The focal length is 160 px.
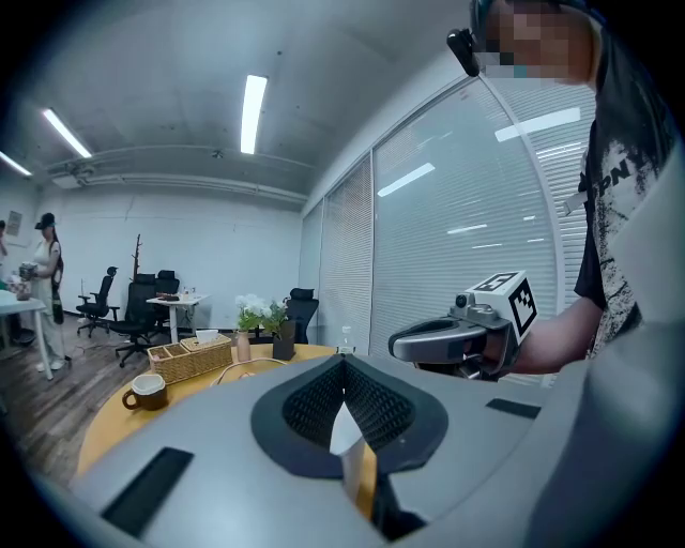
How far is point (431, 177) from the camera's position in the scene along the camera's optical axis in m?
0.841

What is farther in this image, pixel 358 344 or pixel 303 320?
pixel 303 320

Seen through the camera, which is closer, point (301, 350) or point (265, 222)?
point (301, 350)

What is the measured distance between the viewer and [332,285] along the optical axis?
6.232ft

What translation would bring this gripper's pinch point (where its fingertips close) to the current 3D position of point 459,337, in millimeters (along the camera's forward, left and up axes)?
(24, -109, -9)

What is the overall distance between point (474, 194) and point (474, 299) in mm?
797

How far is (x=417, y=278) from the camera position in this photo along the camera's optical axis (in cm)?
92.7

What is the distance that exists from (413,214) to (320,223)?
1.670 metres

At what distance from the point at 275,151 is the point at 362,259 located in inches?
120.00

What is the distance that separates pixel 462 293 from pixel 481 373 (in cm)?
10.5

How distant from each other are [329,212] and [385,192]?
1091mm

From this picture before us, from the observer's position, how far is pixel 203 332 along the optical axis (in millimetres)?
512

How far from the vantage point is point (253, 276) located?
9.613 feet

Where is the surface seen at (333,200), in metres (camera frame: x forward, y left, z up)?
(2.052, 0.118, 1.000)

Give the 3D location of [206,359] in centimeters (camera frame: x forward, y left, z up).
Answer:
(44.5, 49.6, -30.7)

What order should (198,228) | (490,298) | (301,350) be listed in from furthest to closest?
(198,228)
(301,350)
(490,298)

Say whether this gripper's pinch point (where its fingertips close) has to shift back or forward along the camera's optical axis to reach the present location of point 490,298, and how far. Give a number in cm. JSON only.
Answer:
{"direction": "forward", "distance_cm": 4.0}

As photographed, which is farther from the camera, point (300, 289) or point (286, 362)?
point (300, 289)

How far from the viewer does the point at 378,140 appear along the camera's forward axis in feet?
4.046

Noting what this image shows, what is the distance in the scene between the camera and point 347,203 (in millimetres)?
1721

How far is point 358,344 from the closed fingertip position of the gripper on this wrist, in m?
1.395

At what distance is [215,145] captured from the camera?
2190 millimetres

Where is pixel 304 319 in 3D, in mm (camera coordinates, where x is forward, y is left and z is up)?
(1821, 439, -521)

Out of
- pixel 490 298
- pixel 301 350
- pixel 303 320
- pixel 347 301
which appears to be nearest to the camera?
pixel 490 298

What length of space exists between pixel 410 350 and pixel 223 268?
11.309 feet

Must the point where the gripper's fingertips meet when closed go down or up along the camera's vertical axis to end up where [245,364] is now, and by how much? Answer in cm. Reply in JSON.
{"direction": "down", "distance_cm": 31.6}

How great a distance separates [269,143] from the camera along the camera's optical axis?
2.420 m
